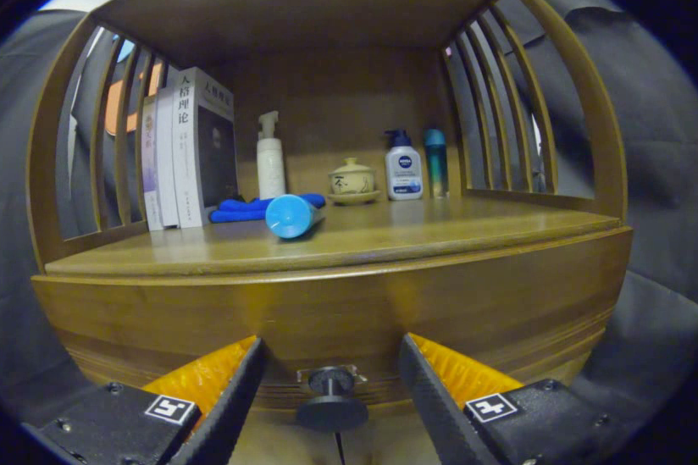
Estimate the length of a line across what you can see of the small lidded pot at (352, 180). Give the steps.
True size ~ 8.2 cm
Opposite edges: (330, 181), (374, 181)
Size in pixels = 374 - 330 = 44 px
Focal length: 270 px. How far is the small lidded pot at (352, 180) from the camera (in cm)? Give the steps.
Depth = focal length * true size / size in pixels = 270 * 8.2 / 44 = 50.3 cm
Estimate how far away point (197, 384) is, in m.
0.088
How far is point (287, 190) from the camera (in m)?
0.552
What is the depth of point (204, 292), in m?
0.133
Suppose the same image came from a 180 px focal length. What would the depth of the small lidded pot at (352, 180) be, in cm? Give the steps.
Depth = focal length * true size / size in pixels = 180 * 8.2 / 44 = 33.5 cm
